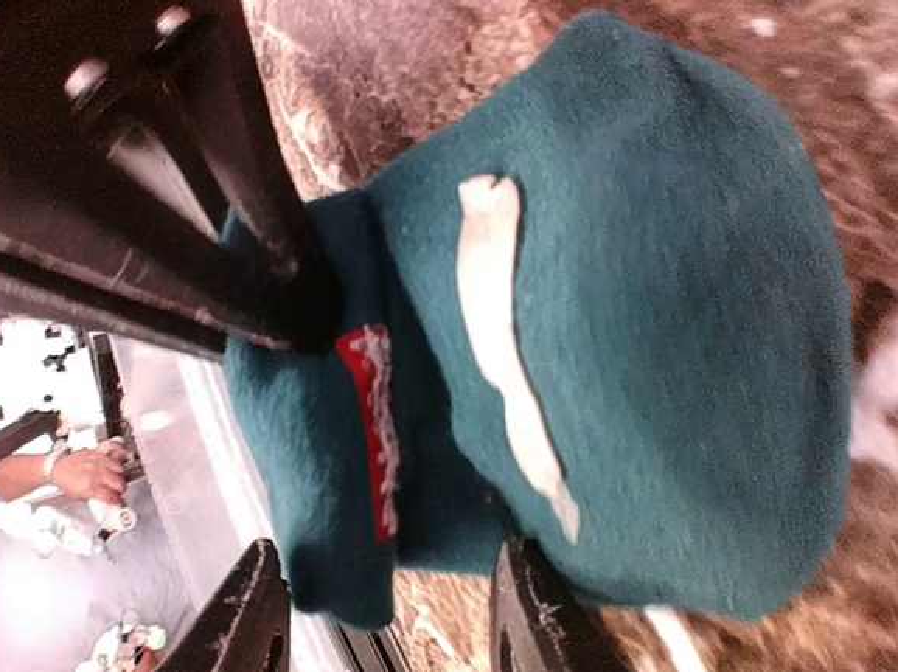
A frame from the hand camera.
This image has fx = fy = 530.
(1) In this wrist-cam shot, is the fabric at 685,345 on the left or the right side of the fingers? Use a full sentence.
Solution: With respect to the fingers, the fabric at 685,345 is located on the right.
